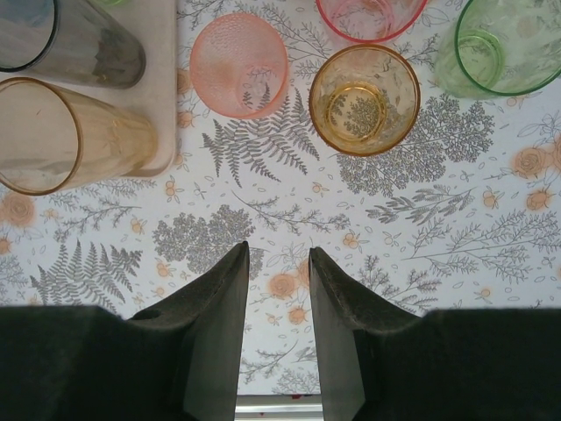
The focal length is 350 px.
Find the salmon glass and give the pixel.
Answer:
(238, 63)

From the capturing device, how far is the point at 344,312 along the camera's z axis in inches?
3.05

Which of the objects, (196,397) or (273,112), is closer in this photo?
(196,397)

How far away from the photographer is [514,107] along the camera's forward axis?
33.1 centimetres

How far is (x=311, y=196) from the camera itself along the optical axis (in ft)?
1.209

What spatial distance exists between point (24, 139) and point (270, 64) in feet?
0.743

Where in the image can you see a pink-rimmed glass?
(372, 13)

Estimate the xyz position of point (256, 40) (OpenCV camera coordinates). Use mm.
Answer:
(-21, -136, 278)

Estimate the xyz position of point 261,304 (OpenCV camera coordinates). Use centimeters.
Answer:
(-2.4, 11.0, 39.5)

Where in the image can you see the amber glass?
(363,99)

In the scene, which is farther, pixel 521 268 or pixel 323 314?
pixel 521 268

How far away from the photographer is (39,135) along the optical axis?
0.261 m

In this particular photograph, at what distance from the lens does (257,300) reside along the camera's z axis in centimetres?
39.5

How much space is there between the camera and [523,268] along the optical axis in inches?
13.92

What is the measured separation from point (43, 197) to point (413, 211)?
1.393ft

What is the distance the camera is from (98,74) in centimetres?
30.0

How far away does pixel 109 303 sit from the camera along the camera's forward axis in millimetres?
420

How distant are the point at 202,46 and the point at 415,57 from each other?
205 mm

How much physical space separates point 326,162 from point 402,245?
11.9 cm

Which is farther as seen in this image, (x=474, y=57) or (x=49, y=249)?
(x=49, y=249)
